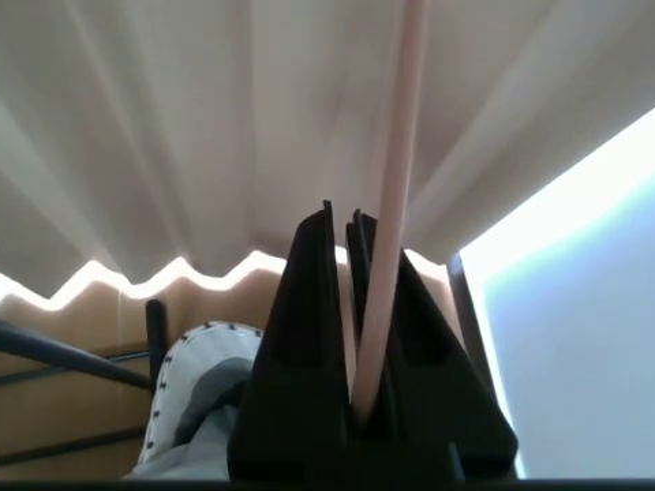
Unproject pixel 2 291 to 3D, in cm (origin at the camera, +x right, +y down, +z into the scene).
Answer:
(-68.1, 9.6, 89.7)

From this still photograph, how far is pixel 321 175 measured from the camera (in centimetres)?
79.4

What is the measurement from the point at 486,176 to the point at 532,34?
292 mm

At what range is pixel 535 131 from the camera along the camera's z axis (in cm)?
70.6

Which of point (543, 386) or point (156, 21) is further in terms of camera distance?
point (543, 386)

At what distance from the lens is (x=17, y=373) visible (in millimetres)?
864

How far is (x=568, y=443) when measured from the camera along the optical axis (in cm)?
80.5

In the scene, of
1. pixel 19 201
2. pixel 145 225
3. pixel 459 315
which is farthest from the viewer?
pixel 459 315

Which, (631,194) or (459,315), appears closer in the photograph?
(631,194)

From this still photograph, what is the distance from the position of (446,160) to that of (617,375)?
456 mm

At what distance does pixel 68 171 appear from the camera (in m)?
0.570

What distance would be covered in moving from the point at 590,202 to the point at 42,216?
2.816 ft

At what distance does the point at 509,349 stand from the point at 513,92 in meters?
0.534

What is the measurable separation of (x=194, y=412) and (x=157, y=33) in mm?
501

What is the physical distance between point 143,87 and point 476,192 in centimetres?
64.4

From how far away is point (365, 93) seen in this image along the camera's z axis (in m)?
0.595

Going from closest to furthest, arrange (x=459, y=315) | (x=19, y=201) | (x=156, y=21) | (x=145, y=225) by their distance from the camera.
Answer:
(x=156, y=21)
(x=19, y=201)
(x=145, y=225)
(x=459, y=315)

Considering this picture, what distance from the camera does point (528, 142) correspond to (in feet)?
2.384

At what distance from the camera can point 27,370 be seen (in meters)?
0.872

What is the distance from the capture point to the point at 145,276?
37.83 inches

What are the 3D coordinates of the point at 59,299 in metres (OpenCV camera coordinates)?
(-0.572, 0.115, 0.921)

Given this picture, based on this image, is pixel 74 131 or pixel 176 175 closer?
pixel 74 131

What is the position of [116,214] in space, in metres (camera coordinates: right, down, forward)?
(-0.352, -0.052, 0.727)
